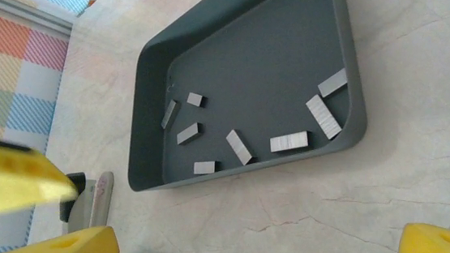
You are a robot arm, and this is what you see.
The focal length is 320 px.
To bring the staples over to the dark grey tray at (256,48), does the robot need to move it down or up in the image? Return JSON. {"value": "up"}
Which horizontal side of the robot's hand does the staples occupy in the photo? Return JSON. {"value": "right"}
